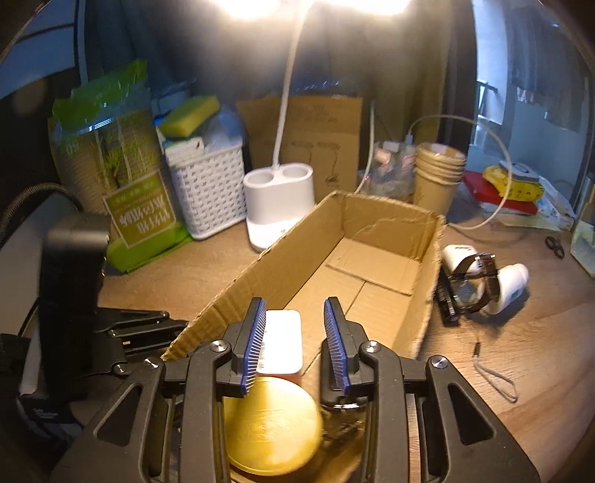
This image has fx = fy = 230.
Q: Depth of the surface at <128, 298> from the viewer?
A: approx. 23.2 centimeters
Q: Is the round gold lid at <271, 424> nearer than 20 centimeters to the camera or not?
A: yes
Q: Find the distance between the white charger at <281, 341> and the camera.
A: approx. 13.3 centimeters
